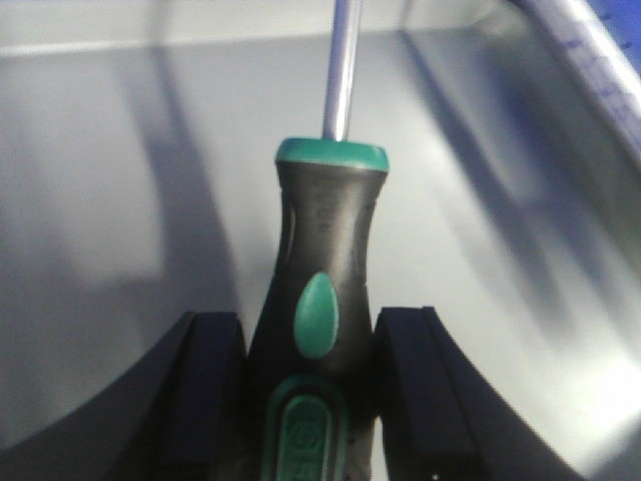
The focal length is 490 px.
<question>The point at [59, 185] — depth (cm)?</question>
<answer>roughly 16.6 cm</answer>
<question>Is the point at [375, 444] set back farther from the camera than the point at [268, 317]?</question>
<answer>yes</answer>
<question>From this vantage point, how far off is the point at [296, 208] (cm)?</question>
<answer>roughly 10.1 cm</answer>
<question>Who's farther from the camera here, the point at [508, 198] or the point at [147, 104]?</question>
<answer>the point at [508, 198]</answer>
